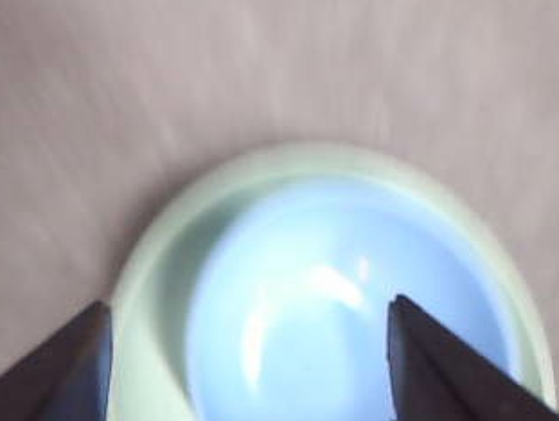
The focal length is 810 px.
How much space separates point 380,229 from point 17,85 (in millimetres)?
185

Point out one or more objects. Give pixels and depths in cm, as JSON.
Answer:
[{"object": "plate", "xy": [151, 324], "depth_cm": 35.9}, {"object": "bowl", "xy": [338, 362], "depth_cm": 38.2}]

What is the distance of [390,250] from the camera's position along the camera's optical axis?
0.392 m

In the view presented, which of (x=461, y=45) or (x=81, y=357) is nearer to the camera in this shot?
(x=81, y=357)

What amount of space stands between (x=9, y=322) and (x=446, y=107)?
24.3cm

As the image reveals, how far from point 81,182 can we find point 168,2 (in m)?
0.105

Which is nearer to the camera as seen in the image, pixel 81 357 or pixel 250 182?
pixel 81 357

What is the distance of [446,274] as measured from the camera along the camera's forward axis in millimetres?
369

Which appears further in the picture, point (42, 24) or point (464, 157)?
point (464, 157)

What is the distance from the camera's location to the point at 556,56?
1.514 feet

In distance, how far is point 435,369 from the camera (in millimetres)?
100

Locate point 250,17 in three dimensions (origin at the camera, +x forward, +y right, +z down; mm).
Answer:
(418, -15, -101)

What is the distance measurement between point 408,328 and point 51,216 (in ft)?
0.923

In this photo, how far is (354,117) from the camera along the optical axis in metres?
0.418

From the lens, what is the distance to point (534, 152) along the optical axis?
17.38 inches

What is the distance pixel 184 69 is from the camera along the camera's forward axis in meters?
0.401

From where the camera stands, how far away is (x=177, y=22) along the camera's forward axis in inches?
15.99

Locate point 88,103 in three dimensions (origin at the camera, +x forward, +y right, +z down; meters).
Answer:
(0.384, -0.091, -0.051)
